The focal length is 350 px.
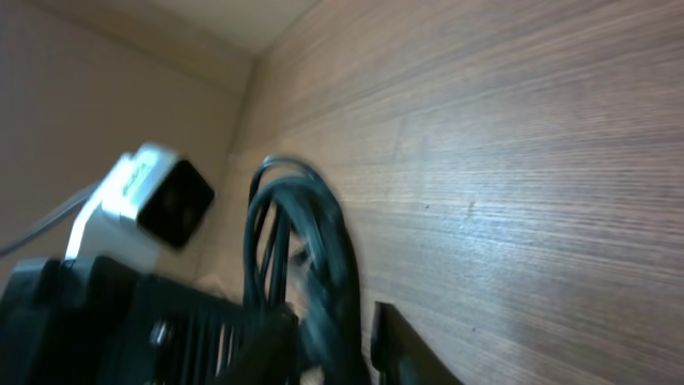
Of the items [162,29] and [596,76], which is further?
[162,29]

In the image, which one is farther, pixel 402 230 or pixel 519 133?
pixel 402 230

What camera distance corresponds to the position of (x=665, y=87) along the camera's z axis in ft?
0.640

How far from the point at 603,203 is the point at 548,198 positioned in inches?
1.23

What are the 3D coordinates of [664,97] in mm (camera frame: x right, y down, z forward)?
(184, -53, 194)

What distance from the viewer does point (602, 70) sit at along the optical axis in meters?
0.223

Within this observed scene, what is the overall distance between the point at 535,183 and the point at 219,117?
0.785 metres

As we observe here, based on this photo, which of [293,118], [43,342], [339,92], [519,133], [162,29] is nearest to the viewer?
[43,342]

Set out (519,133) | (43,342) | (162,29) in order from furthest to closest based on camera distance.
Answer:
(162,29), (519,133), (43,342)

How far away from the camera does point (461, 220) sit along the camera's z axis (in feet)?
0.920

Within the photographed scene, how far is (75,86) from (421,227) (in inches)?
30.60

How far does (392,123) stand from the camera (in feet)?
1.260

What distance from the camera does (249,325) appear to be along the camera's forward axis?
5.25 inches

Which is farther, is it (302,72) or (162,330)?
(302,72)

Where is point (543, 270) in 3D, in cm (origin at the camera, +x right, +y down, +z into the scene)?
(13.2, 5.0, 22.2)

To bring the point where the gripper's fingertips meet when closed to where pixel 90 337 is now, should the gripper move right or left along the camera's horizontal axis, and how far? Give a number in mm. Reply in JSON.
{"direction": "left", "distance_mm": 88}

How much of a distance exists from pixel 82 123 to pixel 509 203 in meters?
0.820

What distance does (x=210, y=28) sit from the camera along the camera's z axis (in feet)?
2.684

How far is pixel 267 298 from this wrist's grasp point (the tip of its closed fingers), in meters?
0.054

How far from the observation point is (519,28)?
28.2 cm

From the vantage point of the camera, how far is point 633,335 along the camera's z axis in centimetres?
17.9

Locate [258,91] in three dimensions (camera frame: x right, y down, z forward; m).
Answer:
(-0.189, -0.237, 0.816)

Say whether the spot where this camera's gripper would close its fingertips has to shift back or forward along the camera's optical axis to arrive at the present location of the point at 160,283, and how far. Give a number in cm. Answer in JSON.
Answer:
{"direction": "forward", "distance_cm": 4.0}

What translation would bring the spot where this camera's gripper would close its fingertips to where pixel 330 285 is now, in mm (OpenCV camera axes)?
(-2, -8, 6)

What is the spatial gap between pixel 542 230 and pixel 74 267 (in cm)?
25.3

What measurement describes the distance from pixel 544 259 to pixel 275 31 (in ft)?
2.428

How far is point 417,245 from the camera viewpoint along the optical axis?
31.1 cm
